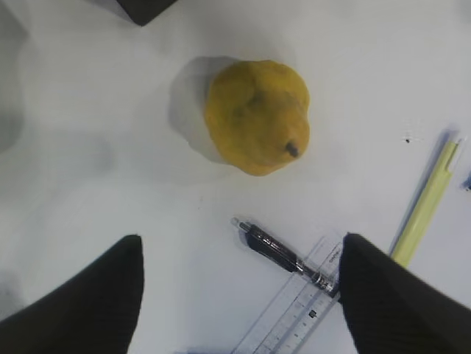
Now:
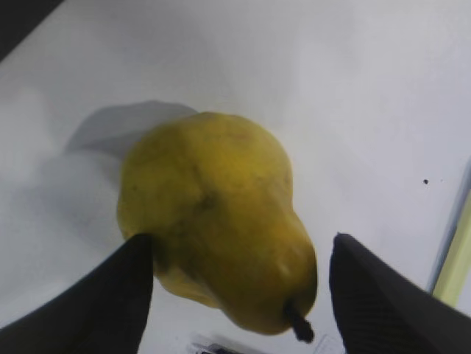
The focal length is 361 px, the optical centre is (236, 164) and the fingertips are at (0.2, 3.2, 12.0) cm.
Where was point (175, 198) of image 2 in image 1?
[240, 94]
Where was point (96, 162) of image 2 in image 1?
[189, 88]
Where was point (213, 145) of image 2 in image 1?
[264, 71]
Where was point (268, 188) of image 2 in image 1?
[291, 99]
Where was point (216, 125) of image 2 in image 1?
[268, 63]
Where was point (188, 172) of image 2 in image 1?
[249, 81]
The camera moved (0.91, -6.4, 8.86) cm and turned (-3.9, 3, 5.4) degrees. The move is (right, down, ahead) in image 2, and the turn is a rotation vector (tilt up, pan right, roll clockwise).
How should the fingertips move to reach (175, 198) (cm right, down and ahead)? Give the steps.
Same point in image 1: (240, 94)
Lens distortion: small
With the camera's turn undone = (240, 94) rotated by (3.9, -3, -5.4) degrees = (213, 69)
Disparity in y = 69 - 198 = -129 px
Pixels from centre = 69 - 164 = -95 px
Depth = (focal length · move down - pixels from centre · move ahead) / disparity = (361 · (-6.4) - (-95) · 8.86) / (-129) = (-2310.4 - (-841.7)) / (-129) = -1468.7 / (-129) = 11.4 cm
Right of the camera = (x - centre x) · depth / focal length = (175 - 236) · 11.4 / 361 = -1.9 cm
Down from the camera = (y - centre y) · depth / focal length = (198 - 164) · 11.4 / 361 = 1.1 cm
Offset = (right, down, depth) - fingertips = (-1.9, 1.1, 11.4) - (0.2, 3.2, 12.0) = (-2.1, -2.1, -0.6) cm
Is that point where the fingertips would close? no
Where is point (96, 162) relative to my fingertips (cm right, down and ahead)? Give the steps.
Same point in image 1: (189, 88)
Lens distortion: small
With the camera's turn undone = (189, 88) rotated by (3.9, -3, -5.4) degrees = (160, 67)
Disparity in y = 67 - 162 = -95 px
Pixels from centre = 67 - 164 = -97 px
Depth = (focal length · move down - pixels from centre · move ahead) / disparity = (361 · (-6.4) - (-97) · 8.86) / (-95) = (-2310.4 - (-859.42)) / (-95) = -1450.98 / (-95) = 15.3 cm
Right of the camera = (x - centre x) · depth / focal length = (96 - 236) · 15.3 / 361 = -5.9 cm
Down from the camera = (y - centre y) · depth / focal length = (162 - 164) · 15.3 / 361 = -0.1 cm
Offset = (right, down, depth) - fingertips = (-5.9, -0.1, 15.3) - (0.2, 3.2, 12.0) = (-6.1, -3.3, 3.3) cm
Is that point where the fingertips would close? no
